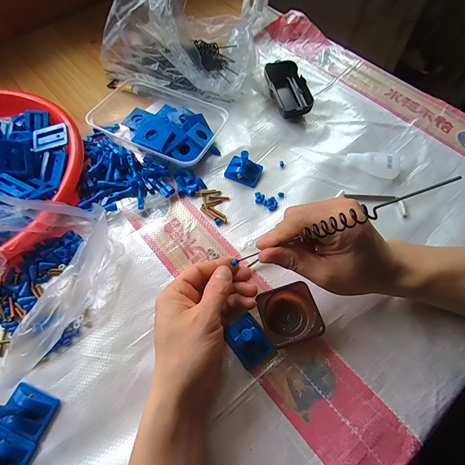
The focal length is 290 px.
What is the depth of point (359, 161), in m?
0.379
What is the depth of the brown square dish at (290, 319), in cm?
29.2
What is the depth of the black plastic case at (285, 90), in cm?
44.9
